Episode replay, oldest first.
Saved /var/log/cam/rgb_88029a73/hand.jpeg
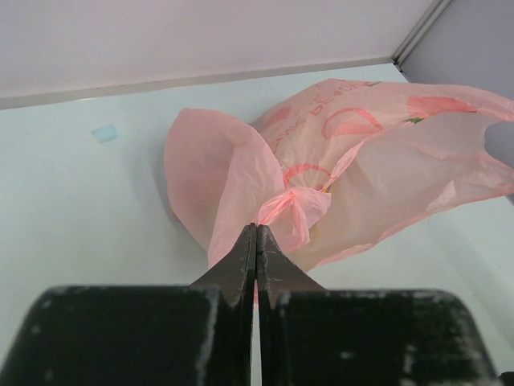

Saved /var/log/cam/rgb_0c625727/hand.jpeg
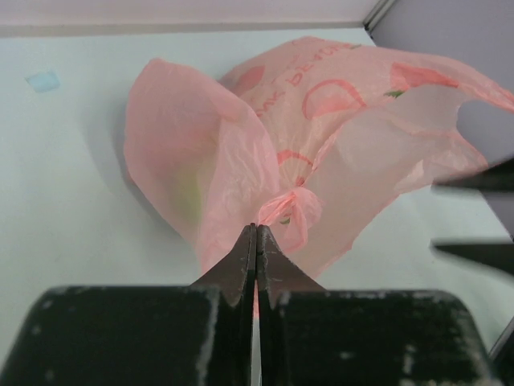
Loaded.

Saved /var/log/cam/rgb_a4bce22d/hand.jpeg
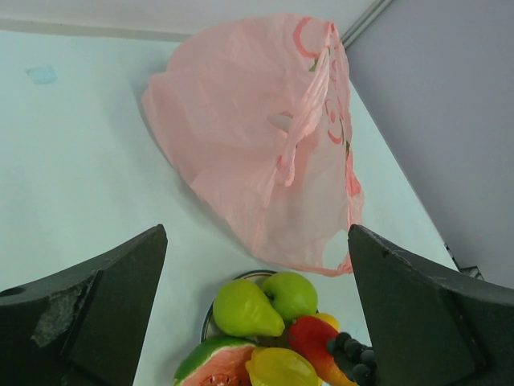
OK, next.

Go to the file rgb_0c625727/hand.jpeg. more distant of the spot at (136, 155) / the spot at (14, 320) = spot at (136, 155)
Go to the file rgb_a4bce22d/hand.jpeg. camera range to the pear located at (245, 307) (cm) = 37.1
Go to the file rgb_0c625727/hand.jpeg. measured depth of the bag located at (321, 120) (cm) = 32.2
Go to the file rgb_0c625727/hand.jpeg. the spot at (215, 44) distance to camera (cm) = 56.3
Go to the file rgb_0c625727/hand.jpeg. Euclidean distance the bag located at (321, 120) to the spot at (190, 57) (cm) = 30.4
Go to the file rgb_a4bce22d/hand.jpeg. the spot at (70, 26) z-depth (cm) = 48.8
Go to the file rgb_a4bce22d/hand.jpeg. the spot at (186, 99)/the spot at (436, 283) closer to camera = spot at (436, 283)
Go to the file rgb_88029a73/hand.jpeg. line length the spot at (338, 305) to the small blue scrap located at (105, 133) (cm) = 51.4
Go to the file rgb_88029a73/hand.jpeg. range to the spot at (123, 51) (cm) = 49.0
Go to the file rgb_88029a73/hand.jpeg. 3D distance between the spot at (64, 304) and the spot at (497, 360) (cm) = 61.7
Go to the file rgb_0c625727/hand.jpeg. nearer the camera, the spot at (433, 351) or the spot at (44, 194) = spot at (433, 351)
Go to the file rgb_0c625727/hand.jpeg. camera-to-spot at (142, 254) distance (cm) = 36.4
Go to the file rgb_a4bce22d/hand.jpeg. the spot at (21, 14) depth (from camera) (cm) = 44.5
